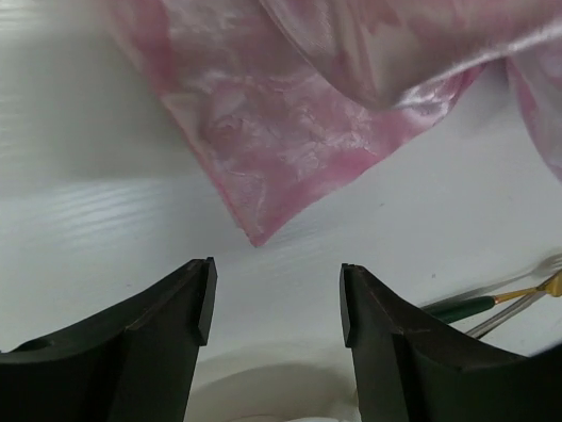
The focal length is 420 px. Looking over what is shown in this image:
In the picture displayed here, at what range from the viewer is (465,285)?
305 millimetres

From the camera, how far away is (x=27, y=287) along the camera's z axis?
16.8 centimetres

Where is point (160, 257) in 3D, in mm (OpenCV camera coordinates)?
(-53, 20, 183)

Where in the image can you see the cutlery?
(515,294)

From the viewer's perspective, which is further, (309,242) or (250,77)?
(309,242)

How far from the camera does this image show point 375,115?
0.191 m

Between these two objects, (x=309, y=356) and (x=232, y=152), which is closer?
(x=232, y=152)

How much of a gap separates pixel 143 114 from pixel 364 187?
11.1cm

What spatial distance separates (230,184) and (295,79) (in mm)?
51

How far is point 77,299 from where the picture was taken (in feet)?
0.584

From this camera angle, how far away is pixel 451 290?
30.1cm

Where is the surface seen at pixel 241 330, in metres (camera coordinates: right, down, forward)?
(-0.022, 0.067, 0.233)

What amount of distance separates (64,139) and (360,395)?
0.128 metres

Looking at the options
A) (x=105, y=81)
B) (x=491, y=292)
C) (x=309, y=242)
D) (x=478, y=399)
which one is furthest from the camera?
(x=491, y=292)

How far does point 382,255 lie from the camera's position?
24.3 cm

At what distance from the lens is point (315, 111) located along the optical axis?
0.178 meters

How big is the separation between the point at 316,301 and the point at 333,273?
0.86 inches

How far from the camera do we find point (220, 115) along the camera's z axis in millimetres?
163
